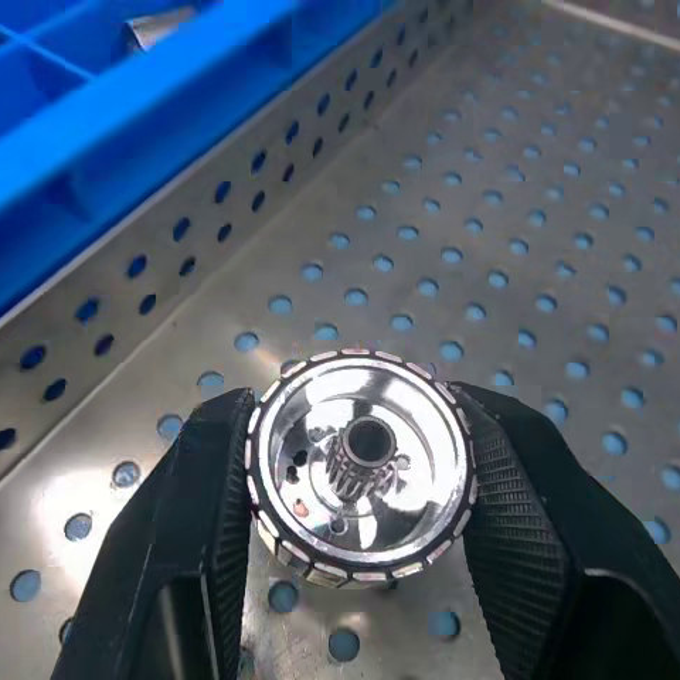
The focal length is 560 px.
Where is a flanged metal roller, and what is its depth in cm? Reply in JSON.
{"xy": [357, 466], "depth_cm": 8.2}
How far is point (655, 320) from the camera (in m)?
0.178
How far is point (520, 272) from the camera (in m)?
0.186
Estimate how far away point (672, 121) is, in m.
0.237
